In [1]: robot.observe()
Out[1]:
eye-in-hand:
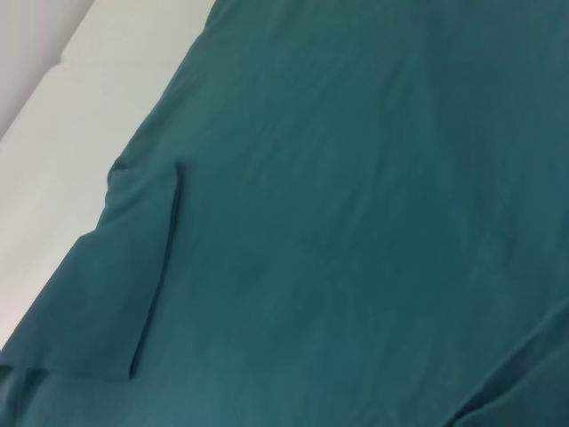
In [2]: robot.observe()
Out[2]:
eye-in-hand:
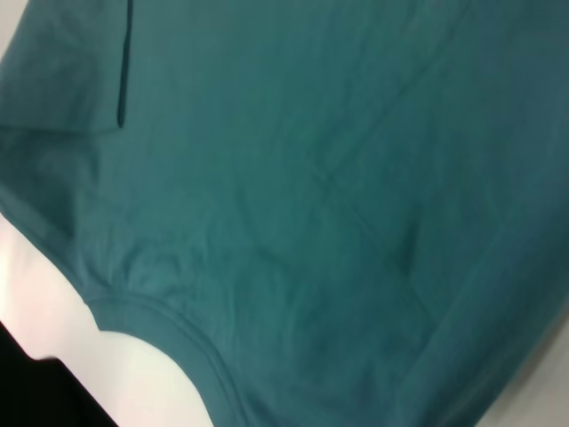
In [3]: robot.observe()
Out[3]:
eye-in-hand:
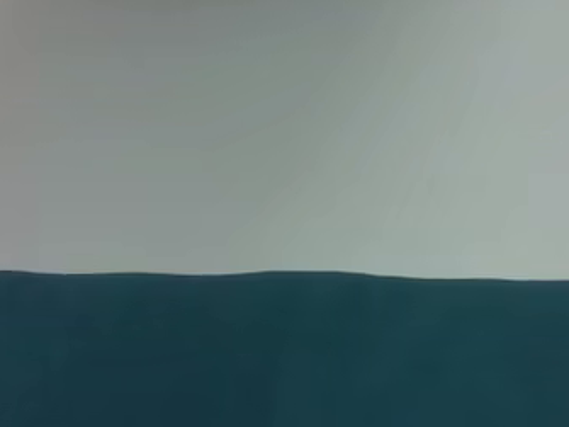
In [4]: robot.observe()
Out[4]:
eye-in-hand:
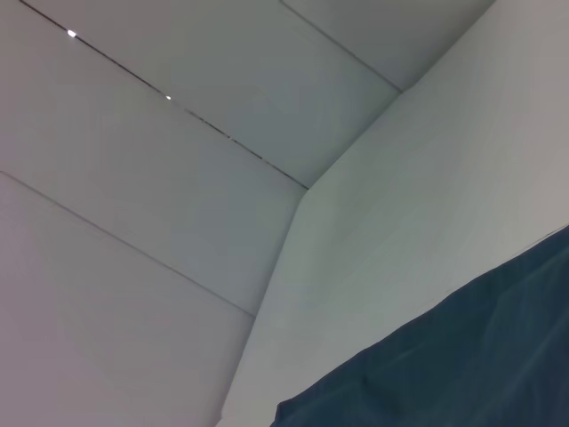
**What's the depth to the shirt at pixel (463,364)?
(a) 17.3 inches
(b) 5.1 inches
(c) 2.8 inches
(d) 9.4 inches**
a

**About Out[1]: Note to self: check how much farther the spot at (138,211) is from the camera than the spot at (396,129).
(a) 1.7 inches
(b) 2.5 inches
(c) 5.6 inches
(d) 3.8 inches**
d

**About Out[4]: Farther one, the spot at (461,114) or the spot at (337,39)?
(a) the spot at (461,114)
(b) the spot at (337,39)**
b

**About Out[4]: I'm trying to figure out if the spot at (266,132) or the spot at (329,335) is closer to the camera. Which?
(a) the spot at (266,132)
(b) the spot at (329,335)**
b

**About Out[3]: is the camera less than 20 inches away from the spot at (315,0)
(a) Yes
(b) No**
b

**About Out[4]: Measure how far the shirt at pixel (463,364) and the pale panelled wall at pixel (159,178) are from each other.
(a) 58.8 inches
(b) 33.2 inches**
b

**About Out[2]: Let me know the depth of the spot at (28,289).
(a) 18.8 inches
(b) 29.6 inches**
a

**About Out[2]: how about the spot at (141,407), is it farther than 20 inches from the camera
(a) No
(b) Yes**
a

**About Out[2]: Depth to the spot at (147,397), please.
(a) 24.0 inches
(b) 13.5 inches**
b

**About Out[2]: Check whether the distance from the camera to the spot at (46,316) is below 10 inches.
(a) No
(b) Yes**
a

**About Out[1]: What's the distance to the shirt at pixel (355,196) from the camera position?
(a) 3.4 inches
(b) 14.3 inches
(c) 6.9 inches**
b

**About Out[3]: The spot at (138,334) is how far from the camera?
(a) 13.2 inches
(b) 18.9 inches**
b

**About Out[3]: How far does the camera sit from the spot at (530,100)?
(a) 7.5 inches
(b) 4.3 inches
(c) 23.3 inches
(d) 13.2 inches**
c

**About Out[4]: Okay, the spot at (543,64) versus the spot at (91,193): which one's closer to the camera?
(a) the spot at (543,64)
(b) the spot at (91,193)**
a

